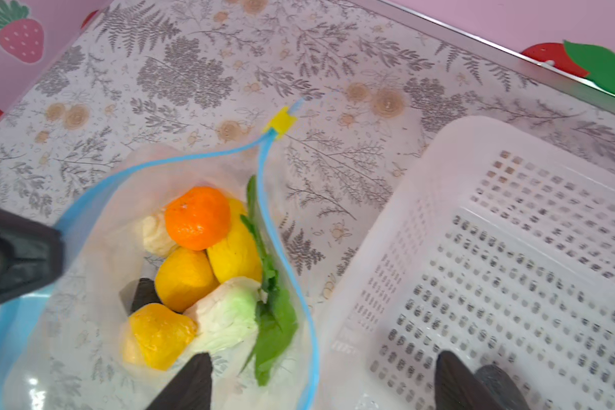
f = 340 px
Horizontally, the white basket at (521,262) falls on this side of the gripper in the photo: right
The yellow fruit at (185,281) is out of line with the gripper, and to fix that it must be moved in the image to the right.
